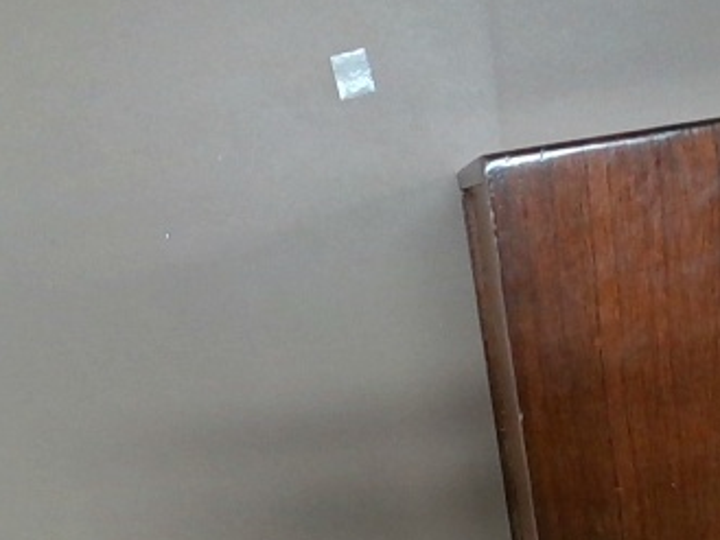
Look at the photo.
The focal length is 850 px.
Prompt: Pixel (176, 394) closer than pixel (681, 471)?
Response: no

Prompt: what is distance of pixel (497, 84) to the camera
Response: about 56.0cm

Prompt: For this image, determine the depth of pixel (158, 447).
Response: about 59.1cm

